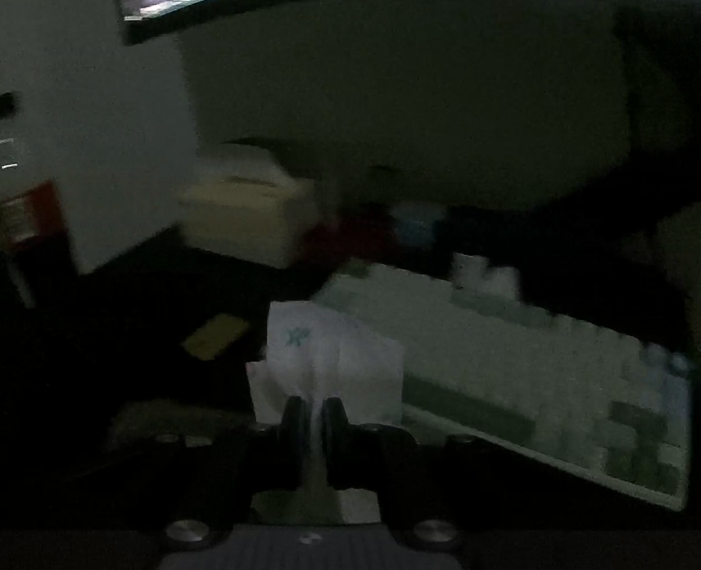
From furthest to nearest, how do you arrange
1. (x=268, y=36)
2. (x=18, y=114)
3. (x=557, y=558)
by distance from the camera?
1. (x=268, y=36)
2. (x=18, y=114)
3. (x=557, y=558)

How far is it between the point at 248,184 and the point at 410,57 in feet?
0.759

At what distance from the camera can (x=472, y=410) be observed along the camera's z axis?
0.242 m

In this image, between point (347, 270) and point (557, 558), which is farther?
point (347, 270)

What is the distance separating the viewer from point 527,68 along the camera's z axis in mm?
368

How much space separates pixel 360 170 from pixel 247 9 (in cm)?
33.4

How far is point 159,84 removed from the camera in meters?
0.614

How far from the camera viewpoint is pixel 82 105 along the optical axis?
27.41 inches

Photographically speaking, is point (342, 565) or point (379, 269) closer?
point (342, 565)

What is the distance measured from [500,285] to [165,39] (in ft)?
2.029

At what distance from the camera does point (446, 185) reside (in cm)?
48.3

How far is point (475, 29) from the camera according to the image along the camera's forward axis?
0.374 meters

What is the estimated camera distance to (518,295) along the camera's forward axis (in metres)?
0.336

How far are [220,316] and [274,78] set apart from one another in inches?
13.94

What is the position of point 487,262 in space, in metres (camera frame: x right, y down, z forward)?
(0.123, -0.021, 0.369)

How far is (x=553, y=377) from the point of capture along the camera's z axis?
0.252 metres

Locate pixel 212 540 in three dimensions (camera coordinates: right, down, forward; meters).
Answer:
(-0.018, 0.036, 0.049)

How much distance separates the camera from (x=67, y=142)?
76.0cm

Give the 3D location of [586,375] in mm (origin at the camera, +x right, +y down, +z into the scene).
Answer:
(159, 58, 249)

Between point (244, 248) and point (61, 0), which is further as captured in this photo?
point (61, 0)

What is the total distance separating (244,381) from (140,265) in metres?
0.250

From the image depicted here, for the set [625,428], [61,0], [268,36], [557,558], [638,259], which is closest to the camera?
[557,558]

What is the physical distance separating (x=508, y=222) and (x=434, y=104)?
0.165m
